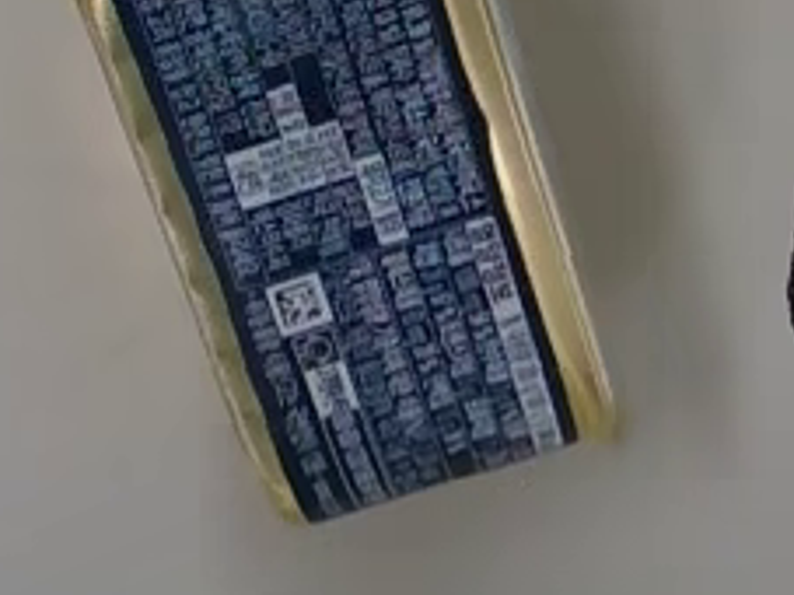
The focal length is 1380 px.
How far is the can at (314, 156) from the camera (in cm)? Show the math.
True size ≈ 5.0 cm
Edge pixels: (156, 205), (524, 92)
Size in the image = √((524 - 156)² + (205 - 92)²) = 385 px
Distance from the camera = focal length · true size / size in the image = 1380 · 5.0 / 385 = 17.9 cm
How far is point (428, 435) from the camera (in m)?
0.188
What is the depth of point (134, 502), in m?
0.238
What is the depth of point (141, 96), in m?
0.175
